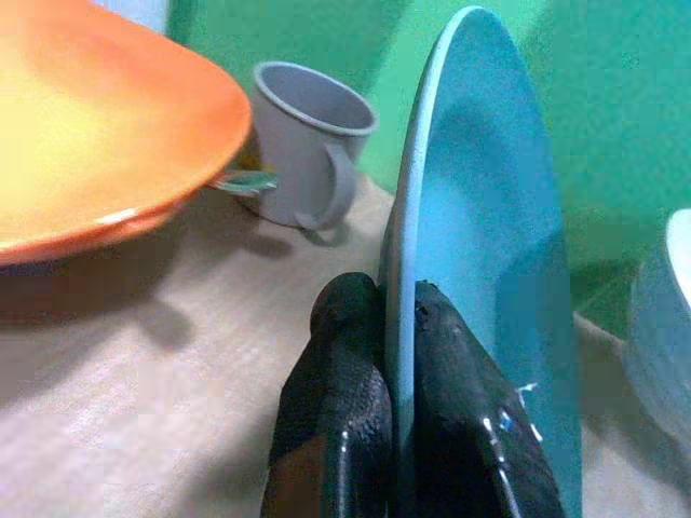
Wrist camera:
Question: Let's figure out how wide the grey cup is. Report lengths in centimetres. Digits only.
Answer: 6.4

Question: Depth estimate for the grey cup, please. Report lengths in centimetres. Digits only.
Answer: 24.8

